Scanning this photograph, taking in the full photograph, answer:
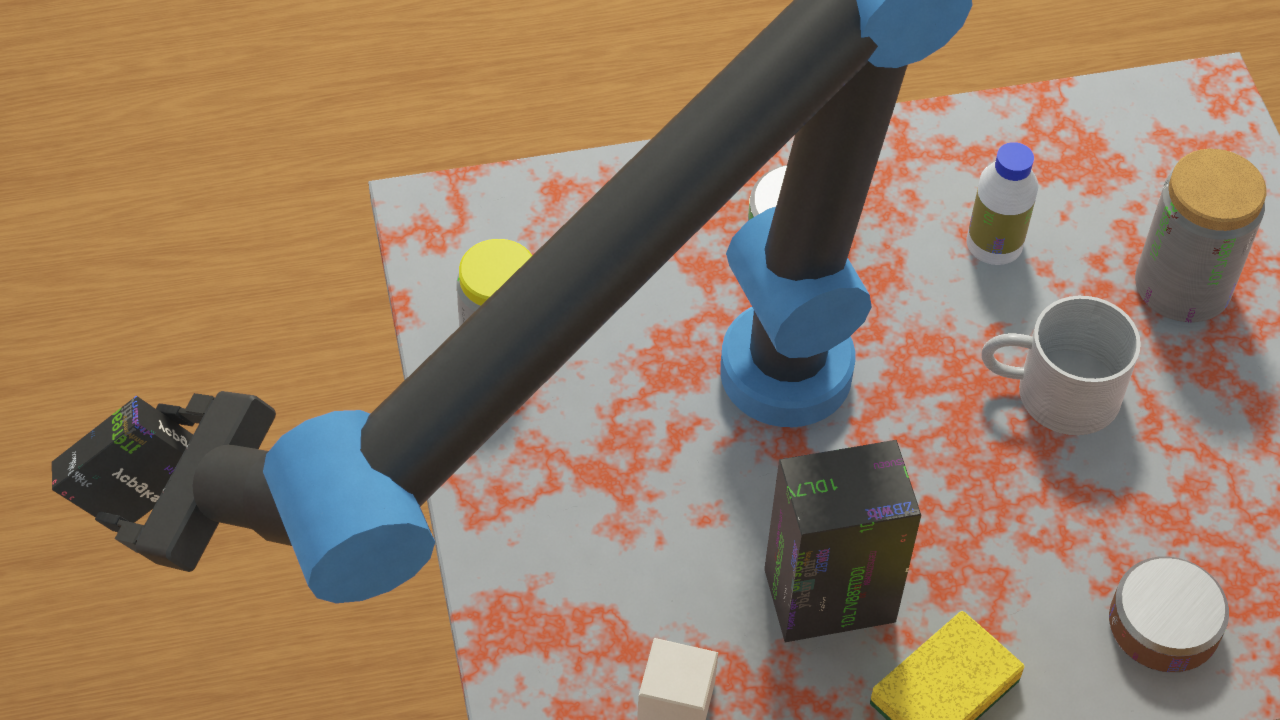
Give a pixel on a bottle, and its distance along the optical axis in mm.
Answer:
[1003,206], 1898 mm

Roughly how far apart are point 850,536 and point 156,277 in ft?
4.936

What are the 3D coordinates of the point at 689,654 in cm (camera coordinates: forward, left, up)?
(168.8, -3.6, -21.5)

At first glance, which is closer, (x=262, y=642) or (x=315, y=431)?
(x=315, y=431)

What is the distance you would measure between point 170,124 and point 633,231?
5.677 feet

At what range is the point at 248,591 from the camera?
266.1cm

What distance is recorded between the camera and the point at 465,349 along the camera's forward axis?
1440 millimetres

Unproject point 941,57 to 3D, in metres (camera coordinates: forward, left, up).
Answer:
(3.160, -0.411, 0.413)

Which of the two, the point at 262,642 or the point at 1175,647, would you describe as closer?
the point at 1175,647

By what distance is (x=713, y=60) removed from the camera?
3.147 metres

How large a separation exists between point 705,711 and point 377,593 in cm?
33.4

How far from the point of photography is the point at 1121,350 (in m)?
1.864

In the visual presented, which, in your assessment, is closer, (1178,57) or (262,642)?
(262,642)

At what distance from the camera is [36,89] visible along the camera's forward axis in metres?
3.089

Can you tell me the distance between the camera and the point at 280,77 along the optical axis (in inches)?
122.49

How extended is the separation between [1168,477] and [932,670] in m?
0.278

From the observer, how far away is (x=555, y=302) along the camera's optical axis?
1.447 metres

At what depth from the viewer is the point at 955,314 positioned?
193.0cm

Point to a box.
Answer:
(840, 539)
